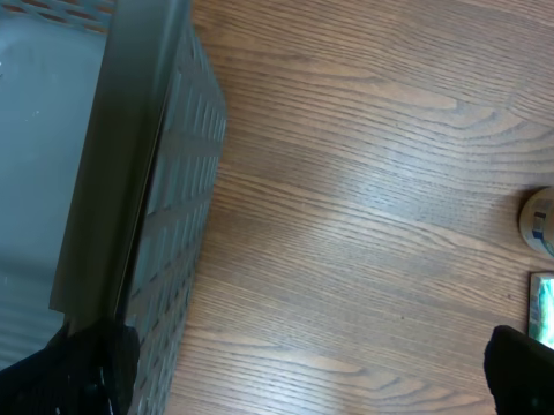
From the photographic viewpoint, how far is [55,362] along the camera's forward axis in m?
0.07

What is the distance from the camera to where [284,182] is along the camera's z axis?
0.37 m

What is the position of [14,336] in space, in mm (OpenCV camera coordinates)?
(-262, 129, 394)

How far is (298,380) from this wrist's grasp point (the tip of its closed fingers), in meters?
0.33

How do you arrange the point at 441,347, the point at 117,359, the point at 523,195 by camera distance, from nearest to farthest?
the point at 117,359
the point at 523,195
the point at 441,347

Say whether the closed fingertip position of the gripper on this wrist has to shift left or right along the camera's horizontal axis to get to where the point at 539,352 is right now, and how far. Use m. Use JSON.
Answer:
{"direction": "right", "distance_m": 0.047}

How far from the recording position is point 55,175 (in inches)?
14.77

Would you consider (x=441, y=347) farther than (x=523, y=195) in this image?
Yes

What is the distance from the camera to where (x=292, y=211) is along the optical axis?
1.225ft

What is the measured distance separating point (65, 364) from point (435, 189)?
34.8 centimetres

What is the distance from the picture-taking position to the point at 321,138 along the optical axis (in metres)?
0.36

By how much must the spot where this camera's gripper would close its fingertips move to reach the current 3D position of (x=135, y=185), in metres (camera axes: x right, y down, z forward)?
(-0.044, -0.040, 0.007)

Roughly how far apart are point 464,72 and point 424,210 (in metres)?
0.14

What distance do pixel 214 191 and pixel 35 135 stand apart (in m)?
0.18

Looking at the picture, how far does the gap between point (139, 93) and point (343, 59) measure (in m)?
0.29

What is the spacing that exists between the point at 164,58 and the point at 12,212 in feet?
1.20

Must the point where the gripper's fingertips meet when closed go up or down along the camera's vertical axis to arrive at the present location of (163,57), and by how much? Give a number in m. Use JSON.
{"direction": "up", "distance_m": 0.073}

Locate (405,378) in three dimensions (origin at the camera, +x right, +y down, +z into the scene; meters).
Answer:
(0.135, 0.180, 0.382)

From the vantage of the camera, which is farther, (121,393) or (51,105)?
(51,105)

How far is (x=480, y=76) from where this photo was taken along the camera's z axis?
0.34 meters

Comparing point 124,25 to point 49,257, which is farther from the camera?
point 49,257

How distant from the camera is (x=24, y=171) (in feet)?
1.24

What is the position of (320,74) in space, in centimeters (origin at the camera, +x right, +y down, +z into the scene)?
(4.2, -12.8, 35.7)

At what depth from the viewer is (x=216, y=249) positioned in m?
0.39

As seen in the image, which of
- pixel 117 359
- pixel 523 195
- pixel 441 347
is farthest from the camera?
pixel 441 347

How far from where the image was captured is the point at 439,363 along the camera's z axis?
1.235 ft

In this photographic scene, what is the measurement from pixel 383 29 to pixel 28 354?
47.5 cm
